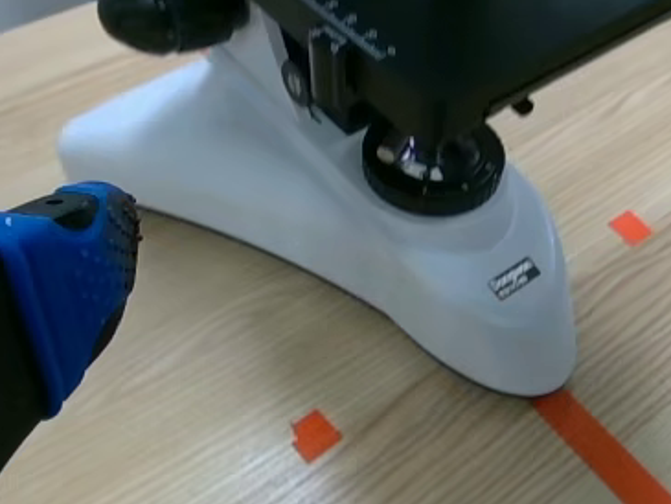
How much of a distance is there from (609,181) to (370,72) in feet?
0.888

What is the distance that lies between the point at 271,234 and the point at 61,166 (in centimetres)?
13.0

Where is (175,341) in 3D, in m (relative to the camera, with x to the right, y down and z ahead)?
(-0.079, 0.044, 0.365)

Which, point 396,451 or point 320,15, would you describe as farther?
point 396,451

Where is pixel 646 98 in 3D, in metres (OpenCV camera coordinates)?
(0.212, -0.105, 0.480)

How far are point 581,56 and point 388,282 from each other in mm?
146

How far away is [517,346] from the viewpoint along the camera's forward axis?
1.034ft

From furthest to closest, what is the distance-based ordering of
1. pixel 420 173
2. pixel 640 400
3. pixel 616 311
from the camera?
pixel 616 311 > pixel 640 400 > pixel 420 173

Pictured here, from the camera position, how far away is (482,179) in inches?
12.43

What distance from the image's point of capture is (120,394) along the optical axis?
348mm

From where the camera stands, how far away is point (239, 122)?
369 mm

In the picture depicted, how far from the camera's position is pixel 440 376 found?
351mm

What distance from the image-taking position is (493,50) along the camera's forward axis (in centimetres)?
20.7

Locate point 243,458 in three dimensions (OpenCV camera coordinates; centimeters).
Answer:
(-4.1, 9.2, 32.7)

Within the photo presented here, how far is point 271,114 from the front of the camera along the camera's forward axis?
0.359m

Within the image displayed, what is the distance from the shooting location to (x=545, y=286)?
317 millimetres

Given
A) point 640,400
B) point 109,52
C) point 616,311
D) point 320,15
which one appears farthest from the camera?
point 109,52

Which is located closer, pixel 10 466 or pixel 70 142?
pixel 10 466

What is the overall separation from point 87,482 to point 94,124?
0.182 meters

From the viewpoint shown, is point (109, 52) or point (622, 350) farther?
point (109, 52)

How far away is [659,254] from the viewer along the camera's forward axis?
15.57 inches

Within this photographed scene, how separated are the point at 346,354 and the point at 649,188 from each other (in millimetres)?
215

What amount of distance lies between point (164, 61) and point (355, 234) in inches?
9.95
